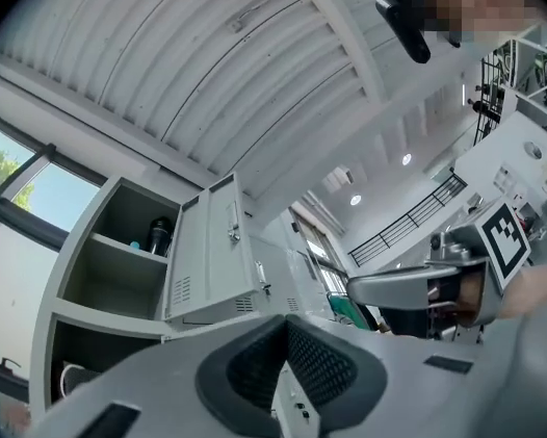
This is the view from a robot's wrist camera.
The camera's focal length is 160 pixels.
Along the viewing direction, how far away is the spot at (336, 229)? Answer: around 7.00 metres
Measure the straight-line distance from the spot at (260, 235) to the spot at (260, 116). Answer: around 1.25 metres
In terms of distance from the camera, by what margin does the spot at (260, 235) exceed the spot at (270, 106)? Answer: around 0.53 metres
